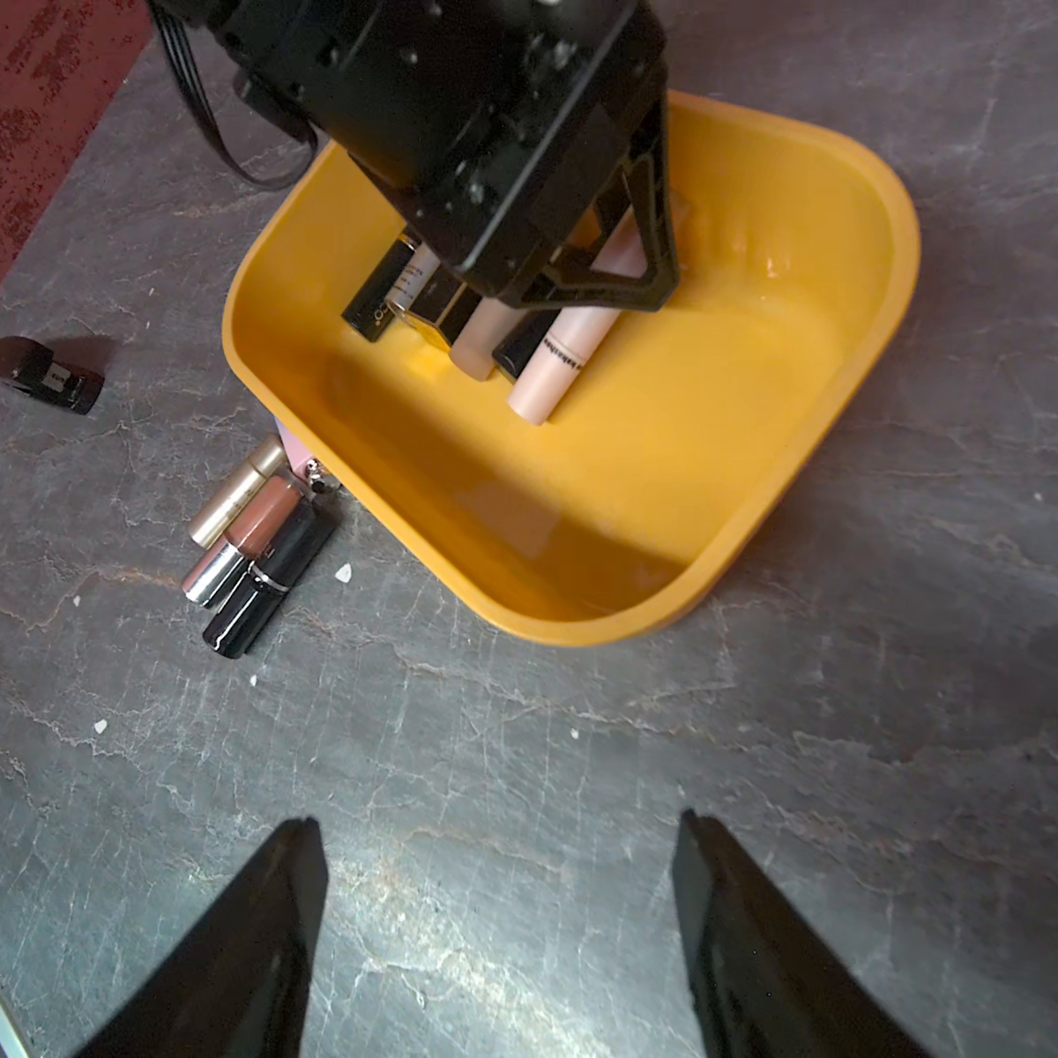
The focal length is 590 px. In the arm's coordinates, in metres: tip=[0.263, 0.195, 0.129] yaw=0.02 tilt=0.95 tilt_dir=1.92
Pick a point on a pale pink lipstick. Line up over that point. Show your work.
Pale pink lipstick: at (559, 361)
Spot straight below the gripper: (644, 825)
Offset right in the picture ≈ -0.013 m
Offset up in the picture ≈ 0.154 m
Picture right, in the arm's axes = (cos(yaw), sin(yaw)) = (cos(0.02), sin(0.02)) = (1.000, 0.020)
Picture up, in the arm's axes = (-sin(yaw), cos(yaw)) = (-0.020, 1.000)
Move = offset right × picture right + offset up × picture up = -0.013 × (1.000, 0.020) + 0.154 × (-0.020, 1.000) = (-0.016, 0.154) m
Target = tip + move = (0.263, 0.195) + (-0.016, 0.154) = (0.247, 0.349) m
Length of the move = √((-0.016)² + 0.154²) = 0.155 m
Lined up before moving (within 0.02 m)? 0.155 ≥ 0.02, so no
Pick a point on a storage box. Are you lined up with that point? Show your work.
Storage box: at (733, 406)
Spot straight below the gripper: (644, 825)
Offset right in the picture ≈ 0.047 m
Offset up in the picture ≈ 0.133 m
Picture right, in the arm's axes = (cos(yaw), sin(yaw)) = (cos(0.02), sin(0.02)) = (1.000, 0.020)
Picture up, in the arm's axes = (-sin(yaw), cos(yaw)) = (-0.020, 1.000)
Move = offset right × picture right + offset up × picture up = 0.047 × (1.000, 0.020) + 0.133 × (-0.020, 1.000) = (0.044, 0.134) m
Target = tip + move = (0.263, 0.195) + (0.044, 0.134) = (0.307, 0.329) m
Length of the move = √(0.044² + 0.134²) = 0.141 m
Lined up (within 0.02 m)? 0.141 ≥ 0.02, so no
